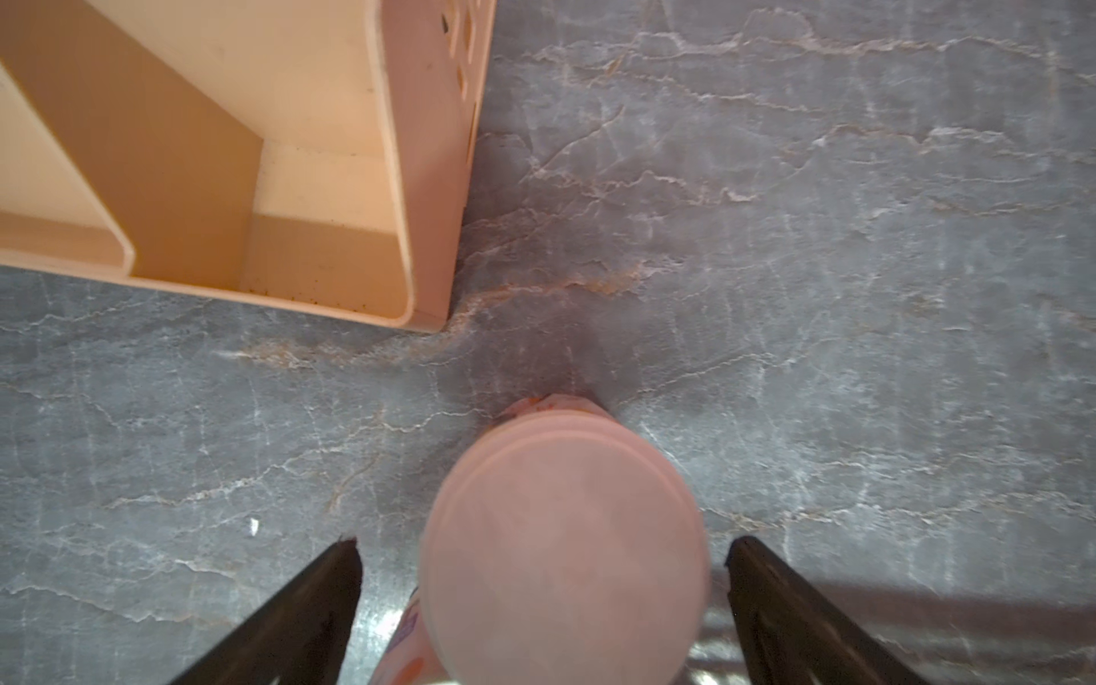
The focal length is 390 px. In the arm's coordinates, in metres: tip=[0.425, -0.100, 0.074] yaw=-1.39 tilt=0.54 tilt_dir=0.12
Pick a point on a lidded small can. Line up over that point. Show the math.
Lidded small can: at (564, 534)
Going straight down, the gripper lands at: (544, 557)
Gap right in the picture ≈ 0.004 m
Gap up in the picture ≈ 0.009 m
Picture right, in the arm's axes = (cos(yaw), sin(yaw)) = (cos(-1.39), sin(-1.39)) = (0.180, -0.984)
Picture up, in the arm's axes = (-sin(yaw), cos(yaw)) = (0.984, 0.180)
Move = gap right × picture right + gap up × picture up = 0.004 × (0.180, -0.984) + 0.009 × (0.984, 0.180) = (0.010, -0.002) m
New position = tip + move = (0.425, -0.100) + (0.010, -0.002) = (0.435, -0.102) m
Length of the move = √(0.010² + (-0.002)²) = 0.010 m
Lined up before moving (within 0.02 m)? 0.010 < 0.02, so yes
